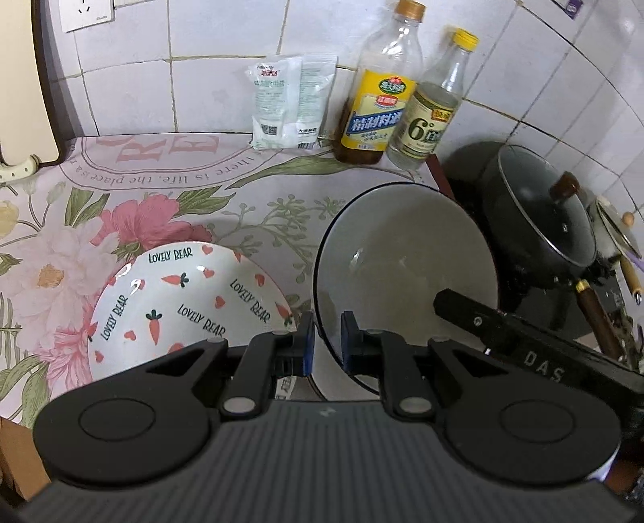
<question>Depth ordering question: the floral-clothed tabletop located at column 250, row 209 in front of the white carrot-patterned plate located at column 181, row 306 relative to the camera? Answer yes or no.</question>
<answer>no</answer>
<question>From this vantage point, how far off is the surface at column 350, row 180? Measure in centimetres. Number only.</question>
<answer>43.4</answer>
<question>Please report the distance between the lens and the surface at column 336, row 85. Measure in centimetres. Number only.</question>
<answer>38.7</answer>
<question>At what distance from the camera does the surface at column 467, row 466 appear? Measure in centimetres. Number only.</question>
<answer>3.9</answer>
